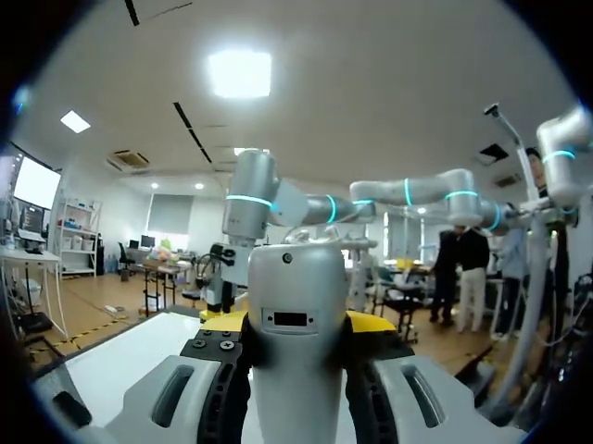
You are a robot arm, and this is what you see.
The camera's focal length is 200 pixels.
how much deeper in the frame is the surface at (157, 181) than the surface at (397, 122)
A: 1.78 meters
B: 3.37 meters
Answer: A
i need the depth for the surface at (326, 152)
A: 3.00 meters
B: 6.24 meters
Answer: A
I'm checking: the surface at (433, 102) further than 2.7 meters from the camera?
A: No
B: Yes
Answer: A
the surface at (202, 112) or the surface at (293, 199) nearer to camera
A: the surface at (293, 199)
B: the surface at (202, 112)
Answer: A
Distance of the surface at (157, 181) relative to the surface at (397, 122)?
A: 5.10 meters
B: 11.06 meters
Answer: A
